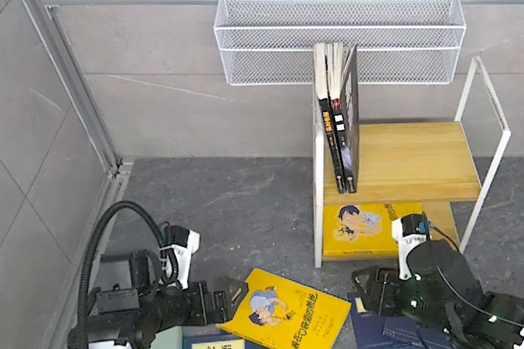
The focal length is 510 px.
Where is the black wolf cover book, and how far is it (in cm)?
(353, 157), 83.9 cm
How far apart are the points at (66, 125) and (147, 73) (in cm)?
20.2
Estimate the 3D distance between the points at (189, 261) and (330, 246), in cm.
34.5
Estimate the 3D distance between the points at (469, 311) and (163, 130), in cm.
87.9
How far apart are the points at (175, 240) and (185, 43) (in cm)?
48.3
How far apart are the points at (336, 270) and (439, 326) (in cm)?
40.9
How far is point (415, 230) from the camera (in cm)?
71.8
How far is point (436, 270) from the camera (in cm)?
60.0
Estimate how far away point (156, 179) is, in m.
1.199
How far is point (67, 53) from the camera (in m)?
1.022
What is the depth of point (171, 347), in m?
0.895
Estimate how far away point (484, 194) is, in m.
0.880
